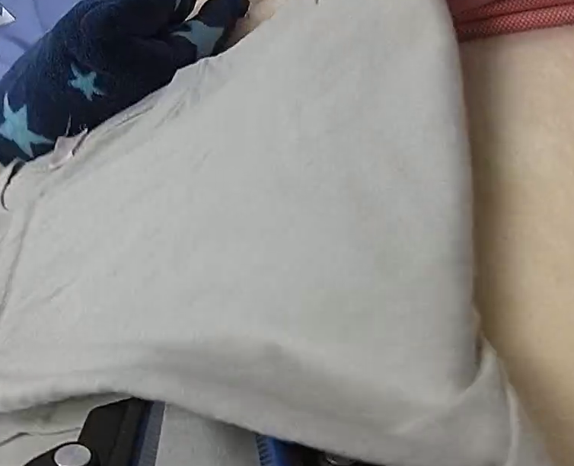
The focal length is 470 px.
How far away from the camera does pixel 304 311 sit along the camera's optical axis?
0.353 feet

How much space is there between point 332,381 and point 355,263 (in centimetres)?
3.0

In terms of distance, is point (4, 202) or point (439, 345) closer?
point (439, 345)

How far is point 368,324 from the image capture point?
0.320ft

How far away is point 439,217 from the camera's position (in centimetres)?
10.4

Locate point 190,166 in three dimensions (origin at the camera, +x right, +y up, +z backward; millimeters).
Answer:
(-37, 26, -179)

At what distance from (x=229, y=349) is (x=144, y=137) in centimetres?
15.8

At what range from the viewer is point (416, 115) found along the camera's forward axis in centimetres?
12.3

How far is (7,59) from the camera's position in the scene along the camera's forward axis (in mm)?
869

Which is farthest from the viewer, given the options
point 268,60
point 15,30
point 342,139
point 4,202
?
point 15,30

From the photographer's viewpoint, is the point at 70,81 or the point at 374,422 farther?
the point at 70,81

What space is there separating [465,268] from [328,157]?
2.15 inches

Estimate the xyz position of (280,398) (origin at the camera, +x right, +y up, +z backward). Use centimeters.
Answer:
(-0.1, -3.3, -9.0)

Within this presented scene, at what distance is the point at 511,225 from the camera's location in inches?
4.14

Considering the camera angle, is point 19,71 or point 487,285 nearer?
point 487,285

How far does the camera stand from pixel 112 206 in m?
0.199

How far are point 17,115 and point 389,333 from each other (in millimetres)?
335

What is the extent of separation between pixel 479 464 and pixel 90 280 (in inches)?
5.84

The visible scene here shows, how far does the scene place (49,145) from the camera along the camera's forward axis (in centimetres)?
32.6

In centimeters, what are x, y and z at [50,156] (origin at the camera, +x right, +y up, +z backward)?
(-15.8, 5.3, -28.4)

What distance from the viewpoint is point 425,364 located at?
0.085 meters

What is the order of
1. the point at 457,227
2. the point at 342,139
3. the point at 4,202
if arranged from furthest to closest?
the point at 4,202 > the point at 342,139 > the point at 457,227

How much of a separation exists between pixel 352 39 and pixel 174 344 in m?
0.117
